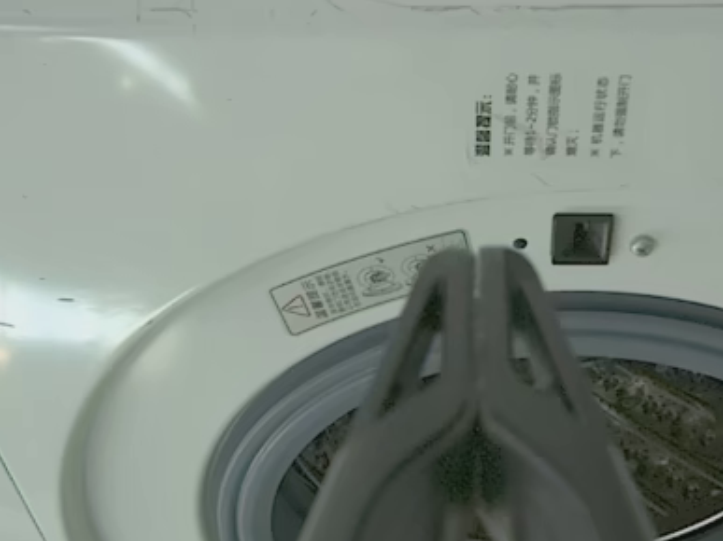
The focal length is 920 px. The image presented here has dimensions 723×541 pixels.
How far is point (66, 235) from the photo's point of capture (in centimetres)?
32.6

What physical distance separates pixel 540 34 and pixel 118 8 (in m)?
0.12

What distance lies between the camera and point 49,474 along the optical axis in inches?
16.61

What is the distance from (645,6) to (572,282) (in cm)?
12.4

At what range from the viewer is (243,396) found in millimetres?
405

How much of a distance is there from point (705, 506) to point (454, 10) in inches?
18.70

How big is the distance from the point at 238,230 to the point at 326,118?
5.6cm

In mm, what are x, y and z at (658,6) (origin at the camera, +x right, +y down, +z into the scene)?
(84, -75, 251)

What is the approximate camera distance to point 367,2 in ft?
0.86

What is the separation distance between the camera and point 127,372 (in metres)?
0.39

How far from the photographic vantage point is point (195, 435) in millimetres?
424

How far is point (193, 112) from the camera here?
0.29m

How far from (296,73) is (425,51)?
0.128 feet

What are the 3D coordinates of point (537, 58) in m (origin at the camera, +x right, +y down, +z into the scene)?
(0.051, -0.062, 0.262)

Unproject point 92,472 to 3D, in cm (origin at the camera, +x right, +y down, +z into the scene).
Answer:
(-12.1, 9.1, 43.8)

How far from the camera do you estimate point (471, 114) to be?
0.28 meters

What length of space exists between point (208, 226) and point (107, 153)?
0.130ft

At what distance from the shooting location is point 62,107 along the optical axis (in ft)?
0.95
